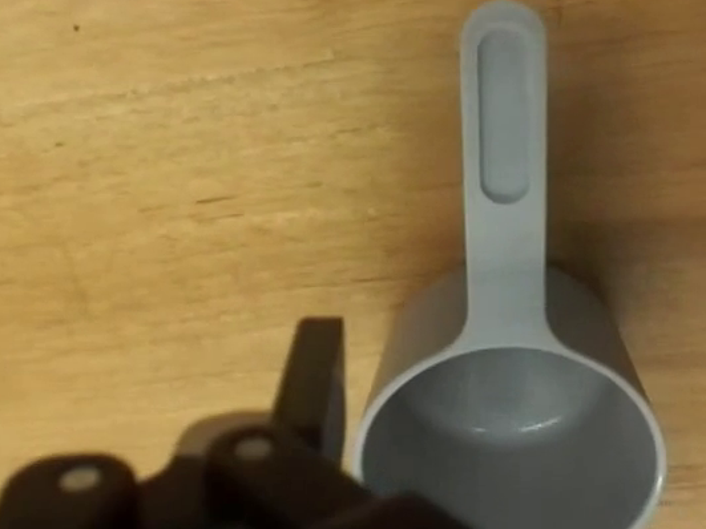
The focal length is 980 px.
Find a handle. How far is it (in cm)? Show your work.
Pixel: (504, 44)
Edges: (502, 0), (509, 339)
Size in pixels = √((509 - 502)² + (339 - 0)²) = 339 px
Physical size ≈ 8.1 cm
Distance = focal length · physical size / size in pixels = 980 · 8.1 / 339 = 23.4 cm
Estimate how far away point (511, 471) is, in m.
0.303
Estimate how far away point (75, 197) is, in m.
0.302
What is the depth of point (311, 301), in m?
0.317
